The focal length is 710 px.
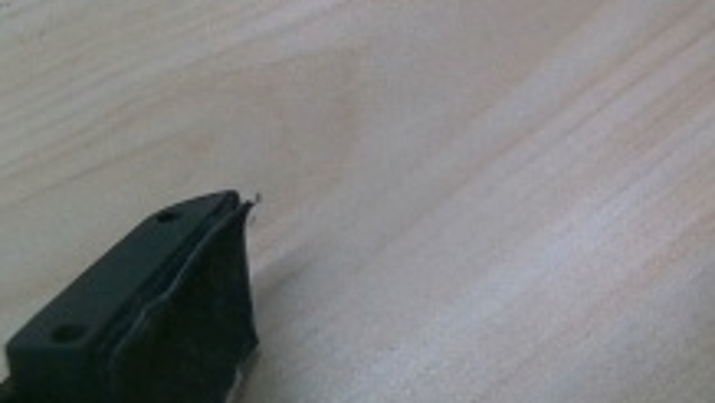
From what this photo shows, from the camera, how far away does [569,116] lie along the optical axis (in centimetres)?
11.9

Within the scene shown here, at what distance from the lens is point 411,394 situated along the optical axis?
100 mm

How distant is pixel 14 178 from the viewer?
0.12 metres

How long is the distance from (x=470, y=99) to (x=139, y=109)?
0.189 feet

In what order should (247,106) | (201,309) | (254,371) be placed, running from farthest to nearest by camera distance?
(247,106), (254,371), (201,309)

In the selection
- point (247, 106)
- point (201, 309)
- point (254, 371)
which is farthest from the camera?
point (247, 106)

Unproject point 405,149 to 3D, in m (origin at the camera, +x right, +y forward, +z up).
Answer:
(0.008, 0.119, 0.009)

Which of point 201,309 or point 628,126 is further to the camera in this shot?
point 628,126

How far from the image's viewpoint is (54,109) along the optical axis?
13.1cm

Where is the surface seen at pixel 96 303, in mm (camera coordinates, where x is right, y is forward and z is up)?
(-23, 67, -9)

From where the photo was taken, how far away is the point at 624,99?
0.390ft

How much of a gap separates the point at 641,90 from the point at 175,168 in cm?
8.1

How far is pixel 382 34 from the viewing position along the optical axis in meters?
0.13

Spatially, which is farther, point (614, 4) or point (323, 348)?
point (614, 4)

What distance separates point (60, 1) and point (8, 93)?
0.02 m

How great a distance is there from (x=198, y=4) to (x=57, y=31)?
0.085 feet

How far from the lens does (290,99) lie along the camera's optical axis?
0.13m

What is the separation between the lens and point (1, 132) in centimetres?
13.0

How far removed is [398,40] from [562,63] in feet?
0.10

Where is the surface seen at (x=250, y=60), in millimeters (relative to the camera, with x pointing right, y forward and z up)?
(-19, 131, 25)

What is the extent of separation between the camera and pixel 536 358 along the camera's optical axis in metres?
0.10

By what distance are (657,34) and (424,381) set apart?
76 mm

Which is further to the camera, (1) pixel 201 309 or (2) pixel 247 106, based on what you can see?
(2) pixel 247 106
